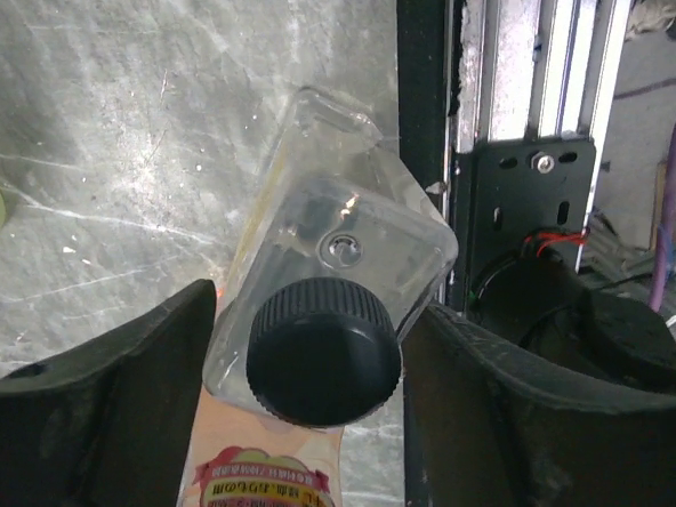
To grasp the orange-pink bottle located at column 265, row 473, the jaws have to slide left.
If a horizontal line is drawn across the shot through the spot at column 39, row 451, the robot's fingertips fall above it.
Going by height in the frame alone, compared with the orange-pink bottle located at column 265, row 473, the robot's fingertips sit higher.
